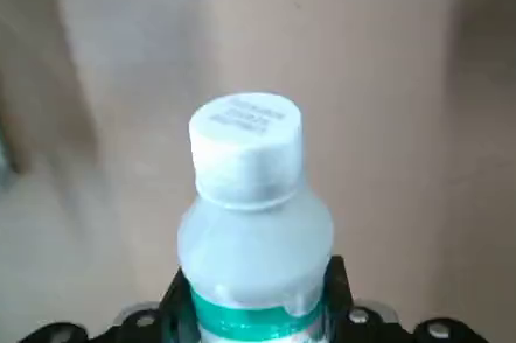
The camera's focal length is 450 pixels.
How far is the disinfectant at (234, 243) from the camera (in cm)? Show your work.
True size ≈ 4.0 cm
Opposite edges: (179, 243), (332, 243)
Size in the image = 332 − 179 = 153 px
Depth = focal length × true size / size in the image = 450 × 4.0 / 153 = 11.8 cm
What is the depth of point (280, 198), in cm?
11.3
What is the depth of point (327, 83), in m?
0.258
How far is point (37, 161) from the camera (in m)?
0.328
